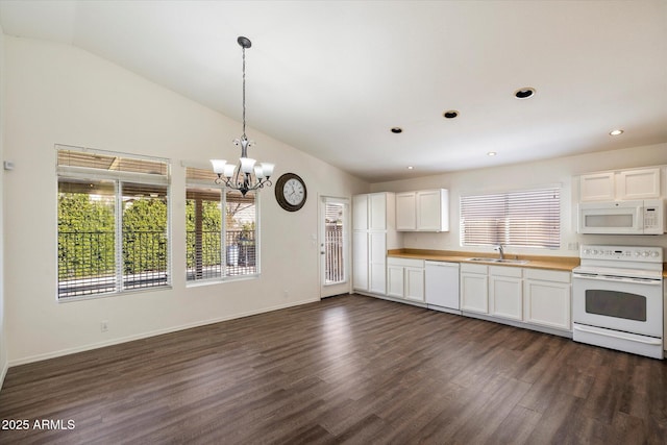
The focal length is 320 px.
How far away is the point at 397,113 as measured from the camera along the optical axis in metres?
3.88

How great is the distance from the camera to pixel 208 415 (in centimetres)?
240

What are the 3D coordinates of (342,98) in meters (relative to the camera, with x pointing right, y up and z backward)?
(0.11, 1.48, -3.77)

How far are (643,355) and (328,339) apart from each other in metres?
3.44

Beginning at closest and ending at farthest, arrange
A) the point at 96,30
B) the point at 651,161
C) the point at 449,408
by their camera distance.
the point at 449,408 → the point at 96,30 → the point at 651,161

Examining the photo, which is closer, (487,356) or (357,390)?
(357,390)

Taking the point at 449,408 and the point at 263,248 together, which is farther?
the point at 263,248

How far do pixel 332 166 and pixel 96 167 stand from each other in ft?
12.4

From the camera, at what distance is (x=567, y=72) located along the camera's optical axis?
278 cm

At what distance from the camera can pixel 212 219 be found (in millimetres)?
4750

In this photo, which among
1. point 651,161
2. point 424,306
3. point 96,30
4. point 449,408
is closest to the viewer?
point 449,408

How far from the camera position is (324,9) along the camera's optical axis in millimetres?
2539

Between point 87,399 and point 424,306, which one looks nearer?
point 87,399

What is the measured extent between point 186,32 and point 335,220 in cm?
410

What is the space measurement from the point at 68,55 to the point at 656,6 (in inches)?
212

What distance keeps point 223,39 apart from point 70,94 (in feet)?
6.66

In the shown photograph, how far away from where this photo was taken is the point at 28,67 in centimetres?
337

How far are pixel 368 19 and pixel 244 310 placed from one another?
4.23m

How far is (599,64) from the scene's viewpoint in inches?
104

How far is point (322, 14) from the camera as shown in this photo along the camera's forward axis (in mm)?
2588

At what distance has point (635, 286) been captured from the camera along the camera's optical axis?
348 centimetres

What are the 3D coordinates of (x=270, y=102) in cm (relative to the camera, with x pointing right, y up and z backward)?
(-82, 156, -412)

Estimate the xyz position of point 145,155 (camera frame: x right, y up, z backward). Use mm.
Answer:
(-2436, 864, -4098)
